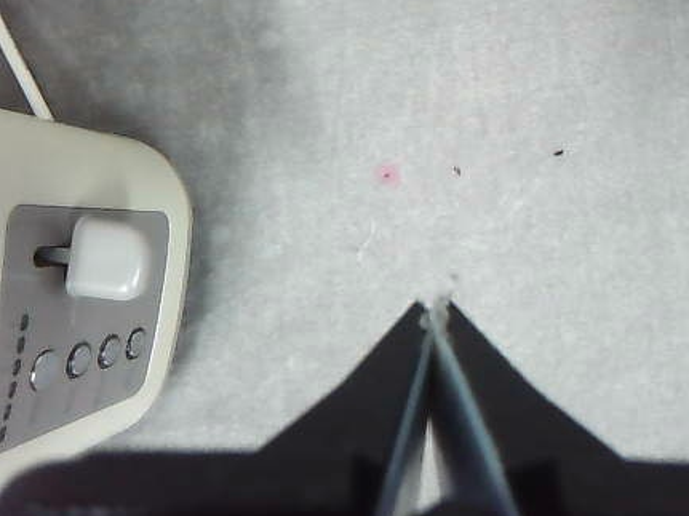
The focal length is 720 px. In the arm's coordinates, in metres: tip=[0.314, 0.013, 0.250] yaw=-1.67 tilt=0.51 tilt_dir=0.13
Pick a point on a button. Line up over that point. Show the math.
Button: at (79, 358)
Where the gripper would land: (500, 286)
Gap right in the picture: about -0.152 m
Gap up in the picture: about -0.026 m
Picture right, in the arm's axes = (cos(yaw), sin(yaw)) = (cos(-1.67), sin(-1.67)) = (-0.099, -0.995)
Picture up, in the arm's axes = (-sin(yaw), cos(yaw)) = (0.995, -0.099)
Move = gap right * picture right + gap up * picture up = -0.152 * (-0.099, -0.995) + (-0.026) * (0.995, -0.099) = (-0.011, 0.154) m
Goal = tip + move = (0.314, 0.013) + (-0.011, 0.154) = (0.303, 0.167) m
Distance to move = sqrt((-0.011)^2 + 0.154^2) = 0.154 m
Already lined up (within 0.02 m)? 0.154 >= 0.02, so no
